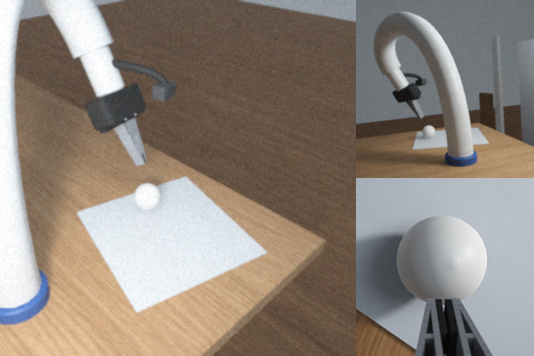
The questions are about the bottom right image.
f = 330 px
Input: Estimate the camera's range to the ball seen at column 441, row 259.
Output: About 6.2 inches.
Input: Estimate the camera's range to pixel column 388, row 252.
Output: About 7.7 inches.
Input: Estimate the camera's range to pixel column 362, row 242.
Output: About 7.5 inches.
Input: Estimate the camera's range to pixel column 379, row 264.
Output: About 7.7 inches.
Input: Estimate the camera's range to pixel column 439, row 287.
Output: About 6.3 inches.
